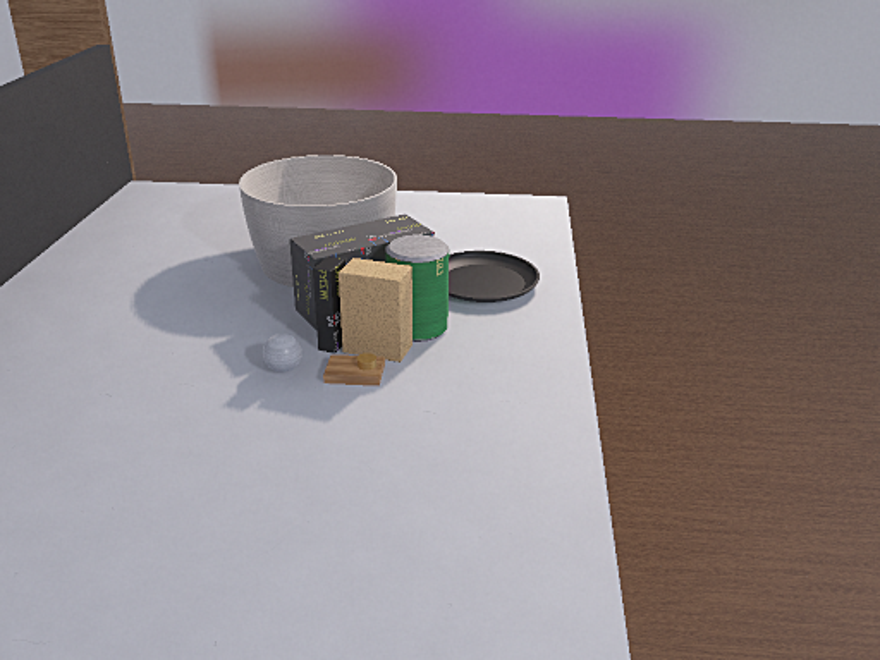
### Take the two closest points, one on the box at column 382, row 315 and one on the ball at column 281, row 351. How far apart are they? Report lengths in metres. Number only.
0.052

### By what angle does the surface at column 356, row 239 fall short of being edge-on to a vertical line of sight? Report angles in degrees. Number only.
89

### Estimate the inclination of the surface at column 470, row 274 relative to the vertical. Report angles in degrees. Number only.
90

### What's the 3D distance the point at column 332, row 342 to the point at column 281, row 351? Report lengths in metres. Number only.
0.075

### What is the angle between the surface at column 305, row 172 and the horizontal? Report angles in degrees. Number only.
87

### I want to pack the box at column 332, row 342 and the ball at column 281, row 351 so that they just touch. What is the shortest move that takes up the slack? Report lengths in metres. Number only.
0.033

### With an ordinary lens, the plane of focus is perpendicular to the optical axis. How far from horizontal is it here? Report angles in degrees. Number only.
61

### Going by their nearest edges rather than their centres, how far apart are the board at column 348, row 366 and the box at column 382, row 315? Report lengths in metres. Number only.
0.011

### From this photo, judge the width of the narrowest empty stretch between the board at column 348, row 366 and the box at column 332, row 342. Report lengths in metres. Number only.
0.020

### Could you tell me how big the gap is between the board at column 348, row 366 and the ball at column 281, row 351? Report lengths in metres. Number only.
0.030

